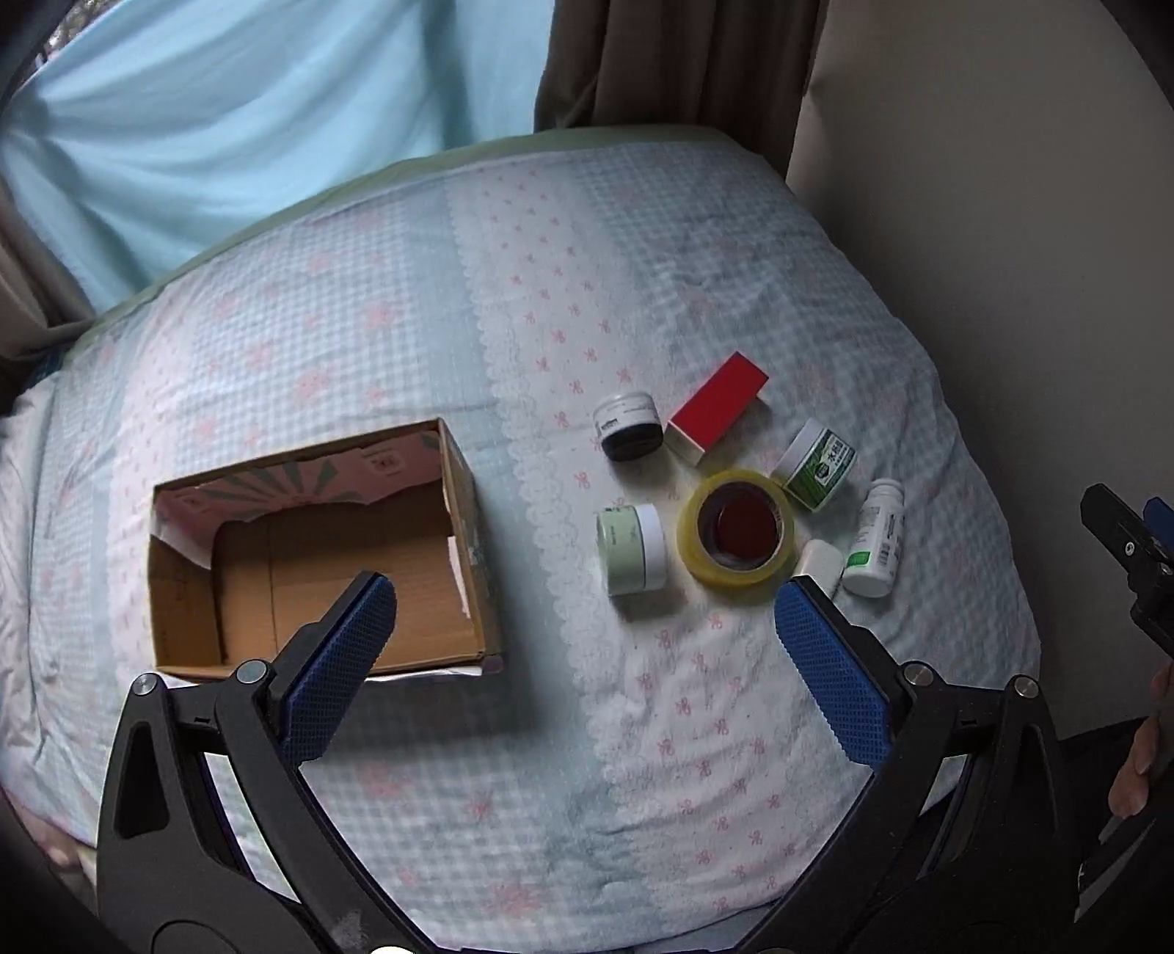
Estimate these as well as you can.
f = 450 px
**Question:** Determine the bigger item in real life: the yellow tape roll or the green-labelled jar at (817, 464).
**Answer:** yellow tape roll

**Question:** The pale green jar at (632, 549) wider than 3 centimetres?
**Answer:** Yes.

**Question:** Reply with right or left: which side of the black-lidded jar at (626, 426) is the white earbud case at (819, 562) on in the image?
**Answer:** right

